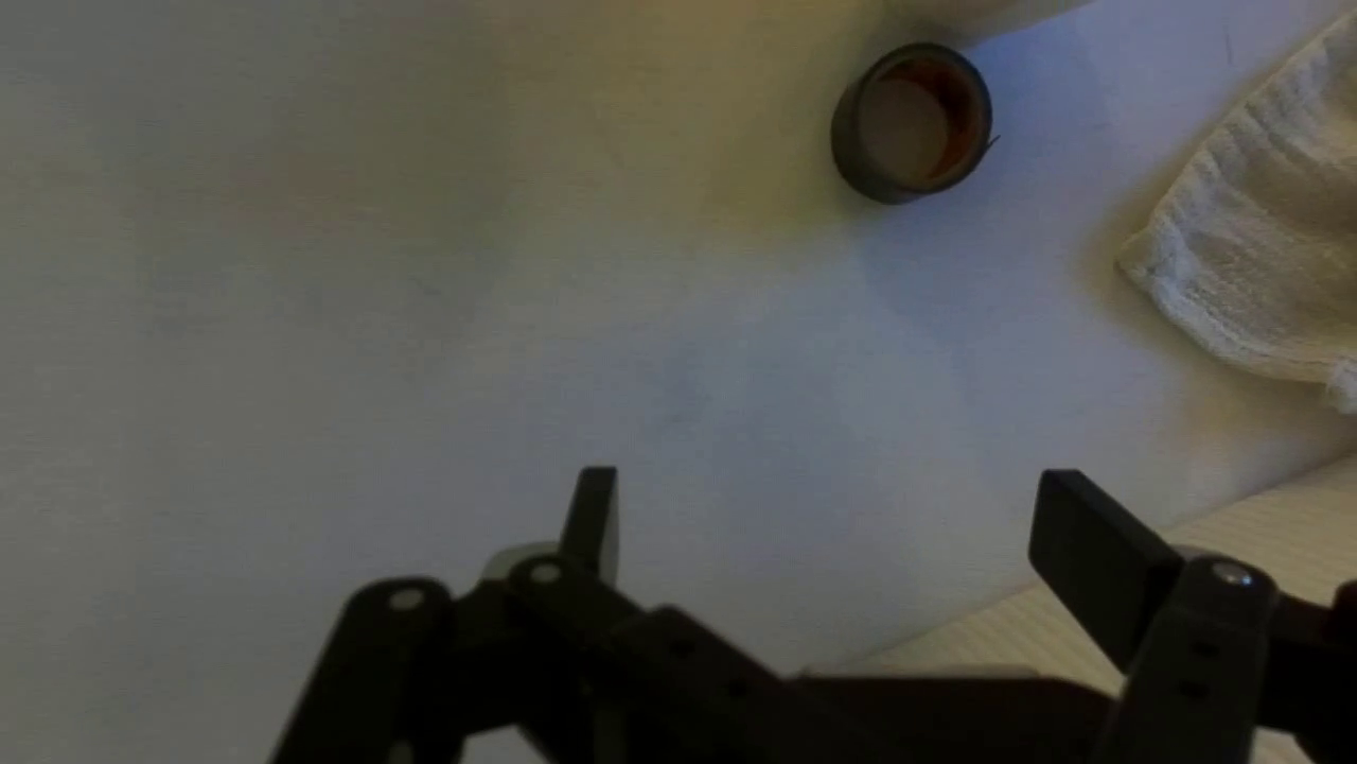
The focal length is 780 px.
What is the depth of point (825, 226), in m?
0.279
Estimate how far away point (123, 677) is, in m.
0.287
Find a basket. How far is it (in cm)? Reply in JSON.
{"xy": [1018, 635], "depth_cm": 28.5}
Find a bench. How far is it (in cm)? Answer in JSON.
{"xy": [680, 349], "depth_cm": 28.2}
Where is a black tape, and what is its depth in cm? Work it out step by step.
Position in the image: (955, 113)
Edge pixels: (864, 73), (961, 180)
Size in pixels = √((961 - 864)² + (180 - 73)²) = 144 px
Actual size ≈ 4.7 cm
Distance from the camera = focal length × actual size / size in pixels = 780 × 4.7 / 144 = 25.5 cm
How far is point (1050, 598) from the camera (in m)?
0.297
